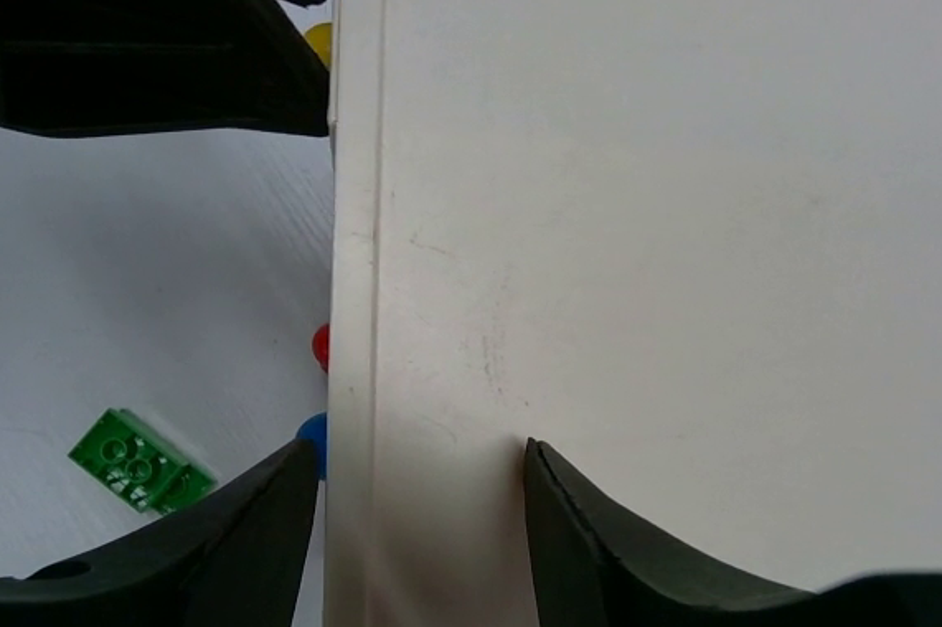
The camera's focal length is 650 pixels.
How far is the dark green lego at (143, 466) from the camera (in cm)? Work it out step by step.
Actual size ≈ 3.5 cm
Endpoints: (120, 496), (164, 440)
Size in pixels = sqrt((164 - 120)^2 + (496 - 440)^2) = 71 px
Distance from the camera = focal length * actual size / size in pixels = 650 * 3.5 / 71 = 32.0 cm
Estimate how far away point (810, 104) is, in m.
0.161
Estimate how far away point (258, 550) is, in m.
0.104
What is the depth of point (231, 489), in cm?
11.1
